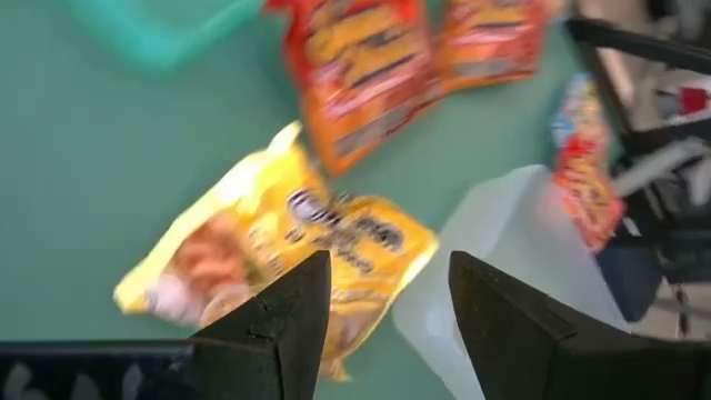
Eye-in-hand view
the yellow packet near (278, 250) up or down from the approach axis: down
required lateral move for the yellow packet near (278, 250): left
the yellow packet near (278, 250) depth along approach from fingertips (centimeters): 6.3
